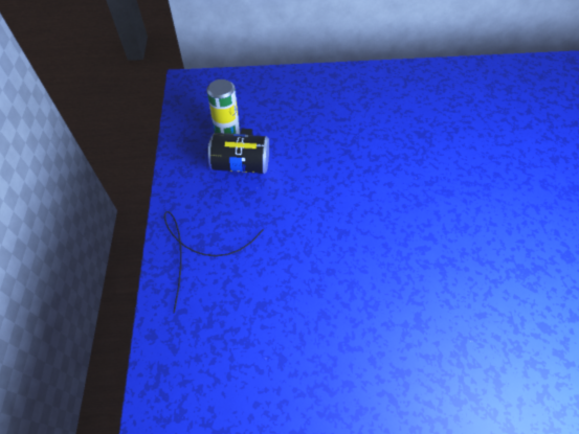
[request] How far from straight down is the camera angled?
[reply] ~32°.
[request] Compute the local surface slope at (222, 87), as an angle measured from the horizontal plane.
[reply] ~0°.
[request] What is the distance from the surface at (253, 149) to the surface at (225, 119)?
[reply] ~0.095 meters.
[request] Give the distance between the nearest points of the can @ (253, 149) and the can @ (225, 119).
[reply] ~0.015 meters.
